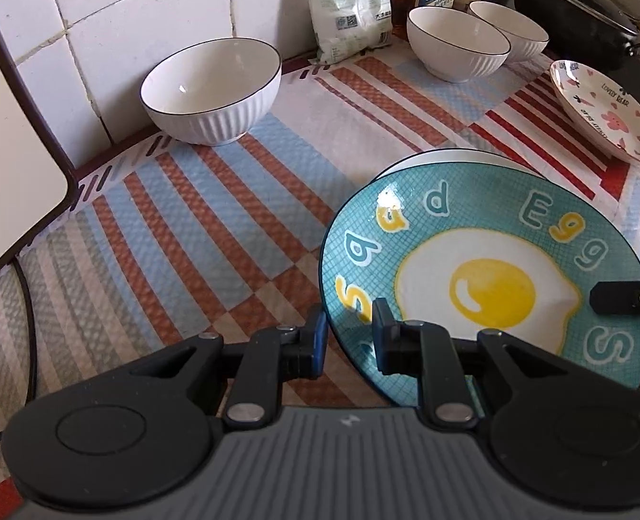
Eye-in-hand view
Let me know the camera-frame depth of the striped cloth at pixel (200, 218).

roughly 248 mm

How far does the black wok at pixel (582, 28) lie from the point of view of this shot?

roughly 355 mm

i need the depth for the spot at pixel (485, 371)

roughly 81 mm

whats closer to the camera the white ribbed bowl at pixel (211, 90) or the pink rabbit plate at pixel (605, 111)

the white ribbed bowl

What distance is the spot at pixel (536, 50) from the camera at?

roughly 325 mm

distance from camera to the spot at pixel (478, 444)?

roughly 51 mm

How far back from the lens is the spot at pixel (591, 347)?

roughly 144 mm

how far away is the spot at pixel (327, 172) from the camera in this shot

roughly 271 mm

